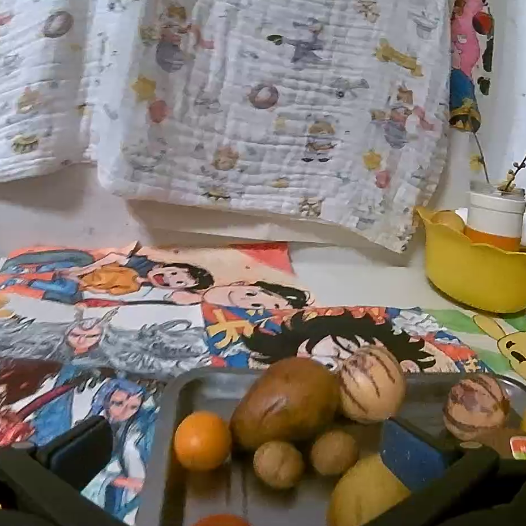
Question: Does nudging the striped yellow-brown fruit located at (372,381) toward the right edge of the picture mean closing in on the brown oval fruit located at (291,404) sideways?
Answer: no

Question: In which direction, left or right, would the striped yellow-brown fruit located at (372,381) travel across the frame if it were brought toward the middle?
Answer: left

